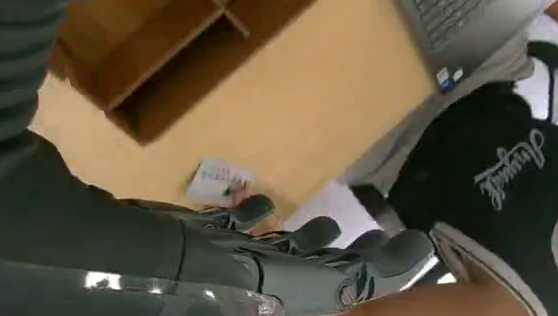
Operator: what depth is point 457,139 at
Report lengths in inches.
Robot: 33 in
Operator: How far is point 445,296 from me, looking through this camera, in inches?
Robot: 26 in
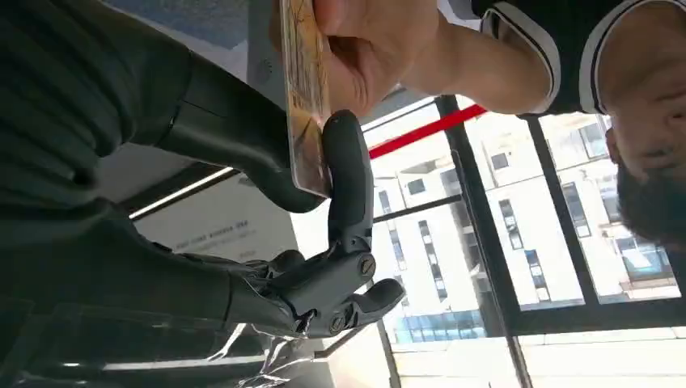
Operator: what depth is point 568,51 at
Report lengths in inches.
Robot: 24 in
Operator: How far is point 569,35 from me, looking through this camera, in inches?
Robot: 24 in
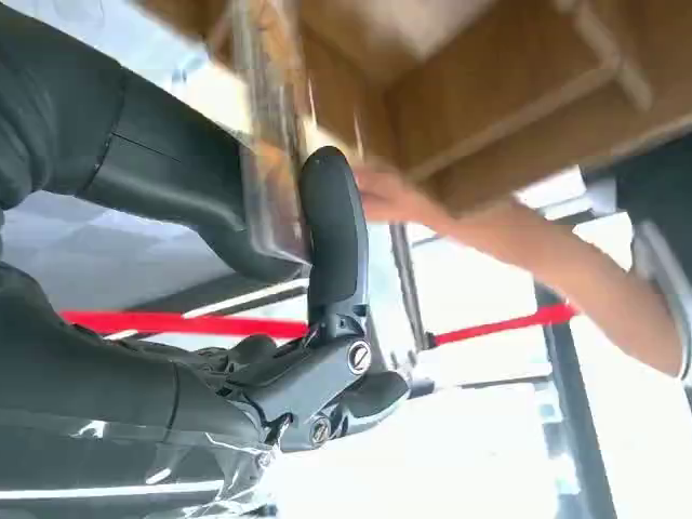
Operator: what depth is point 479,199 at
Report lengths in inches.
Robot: 9 in
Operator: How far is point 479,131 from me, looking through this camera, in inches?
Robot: 8 in
